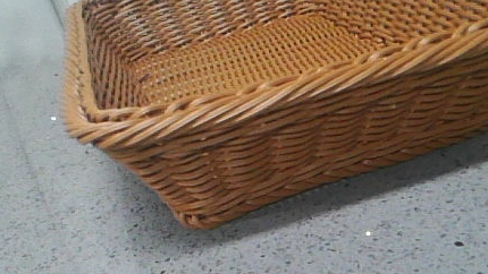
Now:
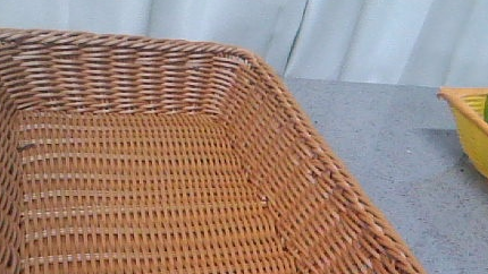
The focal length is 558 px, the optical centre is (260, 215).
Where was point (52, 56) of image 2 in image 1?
[146, 4]
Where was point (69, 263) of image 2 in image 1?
hidden
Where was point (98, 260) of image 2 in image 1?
hidden
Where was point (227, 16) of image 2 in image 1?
out of view
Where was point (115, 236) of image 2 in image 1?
hidden
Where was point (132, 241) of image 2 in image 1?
hidden
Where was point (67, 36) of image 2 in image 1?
out of view
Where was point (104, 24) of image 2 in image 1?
out of view
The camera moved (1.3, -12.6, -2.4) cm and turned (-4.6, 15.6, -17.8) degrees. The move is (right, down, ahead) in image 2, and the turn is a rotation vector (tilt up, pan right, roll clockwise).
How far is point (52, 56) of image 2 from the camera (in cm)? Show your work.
Same point in image 1: (146, 4)
Lens distortion: small
Without the rotation = (146, 4) rotated by (4.6, -15.6, 17.8) degrees = (59, -122)
Shift in y = -122 - 56 = -178 px
Pixels from centre = -122 - 215 = -337 px
Depth = (focal length * move down - pixels from centre * move ahead) / shift = (558 * (-12.6) - (-337) * (-2.4)) / (-178) = (-7030.8 - 808.8) / (-178) = -7839.6 / (-178) = 44.0 cm
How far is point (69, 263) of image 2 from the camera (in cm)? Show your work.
Same point in image 1: hidden, so can't triangulate
Depth: about 32.7 cm
